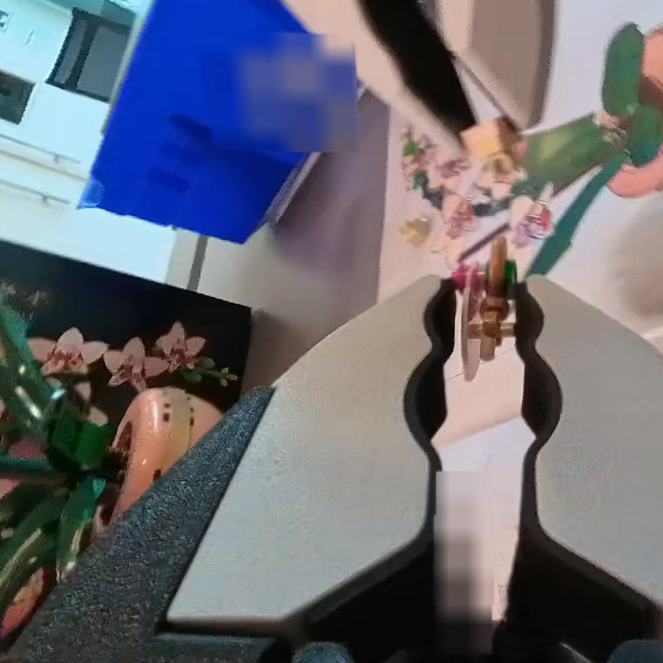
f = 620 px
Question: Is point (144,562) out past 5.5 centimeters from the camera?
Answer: Yes

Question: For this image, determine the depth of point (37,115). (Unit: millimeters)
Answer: About 4977 millimeters.

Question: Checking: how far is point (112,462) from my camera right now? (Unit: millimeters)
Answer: The depth is 293 millimeters.

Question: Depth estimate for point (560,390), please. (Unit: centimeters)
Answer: 8.7 centimeters or so.

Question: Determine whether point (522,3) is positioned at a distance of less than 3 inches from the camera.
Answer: No

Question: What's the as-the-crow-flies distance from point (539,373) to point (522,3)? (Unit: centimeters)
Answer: Approximately 6.6 centimeters.

